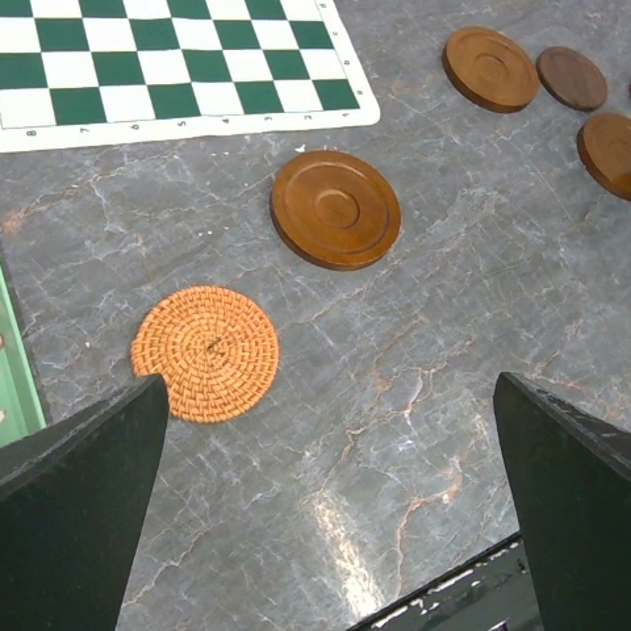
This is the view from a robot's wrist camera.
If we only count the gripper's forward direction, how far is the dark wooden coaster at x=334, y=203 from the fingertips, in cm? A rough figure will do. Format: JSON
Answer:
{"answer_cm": 29}
